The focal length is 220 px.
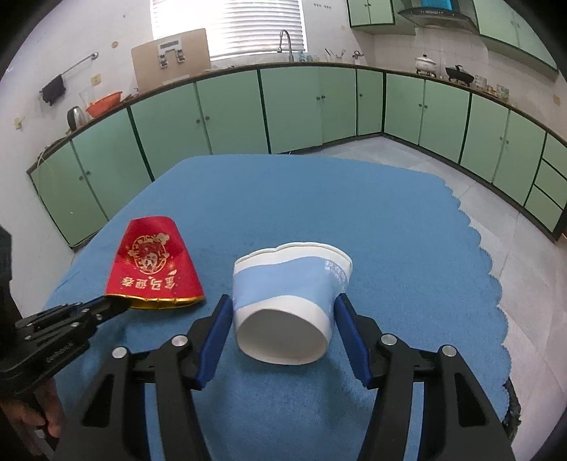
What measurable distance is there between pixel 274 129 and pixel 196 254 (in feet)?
4.947

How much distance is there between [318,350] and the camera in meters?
0.105

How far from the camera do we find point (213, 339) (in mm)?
80

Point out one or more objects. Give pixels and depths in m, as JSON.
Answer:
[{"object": "blue-and-white cup", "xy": [287, 301], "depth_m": 0.099}, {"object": "blue tabletop", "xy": [354, 199], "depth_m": 0.260}]

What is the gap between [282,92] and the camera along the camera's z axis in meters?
1.301

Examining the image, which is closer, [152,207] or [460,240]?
[460,240]

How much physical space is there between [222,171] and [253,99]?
4.034ft

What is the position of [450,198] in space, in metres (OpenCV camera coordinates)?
(0.237, -0.061, 0.239)

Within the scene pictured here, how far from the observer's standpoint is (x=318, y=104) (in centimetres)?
148.2

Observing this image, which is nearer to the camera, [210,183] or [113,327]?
[113,327]

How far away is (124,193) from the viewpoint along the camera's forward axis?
3.803ft

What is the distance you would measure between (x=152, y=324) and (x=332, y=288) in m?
0.158

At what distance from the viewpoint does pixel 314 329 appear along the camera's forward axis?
9.7cm

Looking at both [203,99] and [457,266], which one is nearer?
[457,266]

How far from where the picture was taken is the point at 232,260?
208 mm

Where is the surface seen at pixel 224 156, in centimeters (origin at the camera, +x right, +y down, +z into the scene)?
(-12.5, -18.1, 42.6)

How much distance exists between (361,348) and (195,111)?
58.44 inches

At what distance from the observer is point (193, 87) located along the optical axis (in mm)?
1015
